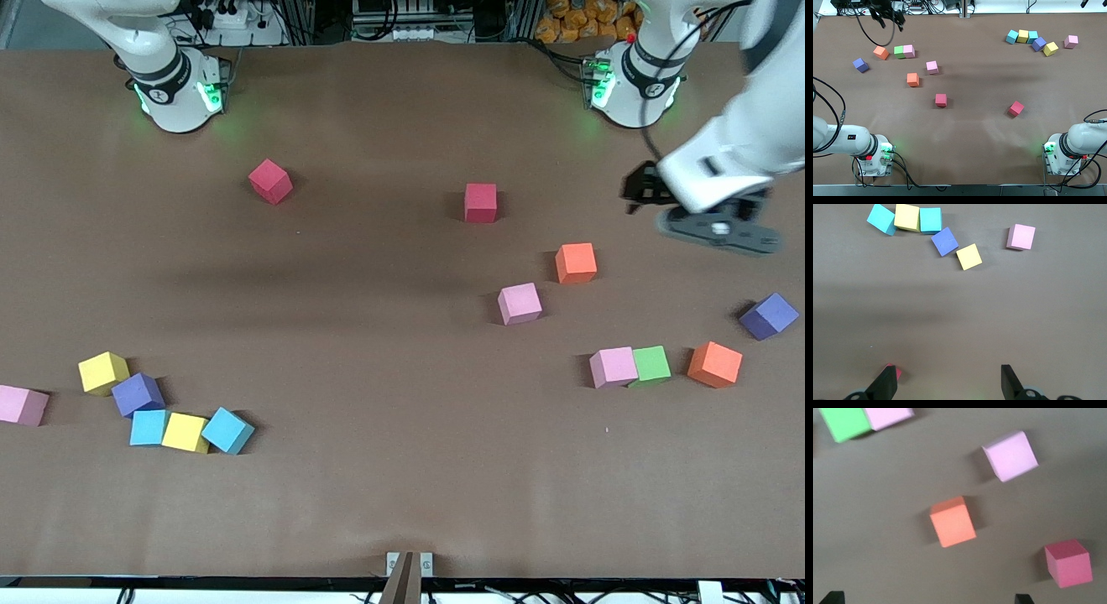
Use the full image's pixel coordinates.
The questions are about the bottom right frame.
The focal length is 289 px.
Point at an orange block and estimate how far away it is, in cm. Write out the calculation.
Position in the image: (953, 521)
Edge pixels: (934, 528), (970, 516)
Apparent size = sqrt((970 - 934)^2 + (528 - 516)^2) = 38 px
Physical size ≈ 6.2 cm
Depth = focal length * physical size / apparent size = 289 * 6.2 / 38 = 47.2 cm
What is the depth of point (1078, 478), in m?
0.527
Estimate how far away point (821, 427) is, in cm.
49.3
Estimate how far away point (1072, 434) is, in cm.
50.6
